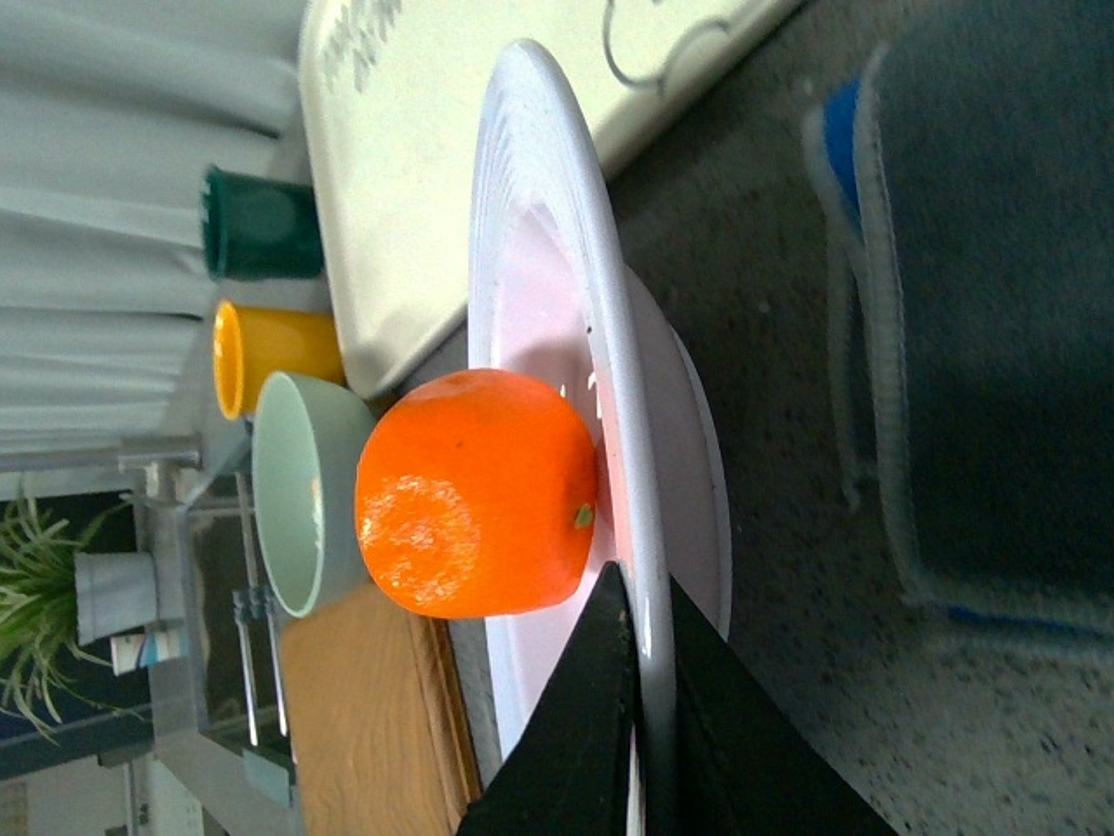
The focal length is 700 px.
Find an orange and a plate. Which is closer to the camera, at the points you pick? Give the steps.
Orange: at (477, 465), depth ≈ 15.4 cm
Plate: at (559, 312), depth ≈ 20.2 cm
Comparison: 15.4 < 20.2
Answer: orange
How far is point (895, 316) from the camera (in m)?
0.146
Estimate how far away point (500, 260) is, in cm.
21.5
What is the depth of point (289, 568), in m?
0.408
